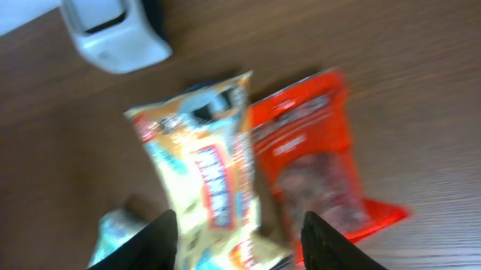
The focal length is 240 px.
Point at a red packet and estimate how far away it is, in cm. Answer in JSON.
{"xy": [301, 135], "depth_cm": 25.2}
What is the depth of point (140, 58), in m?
0.29
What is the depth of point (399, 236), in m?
0.23
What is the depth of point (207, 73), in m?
0.29
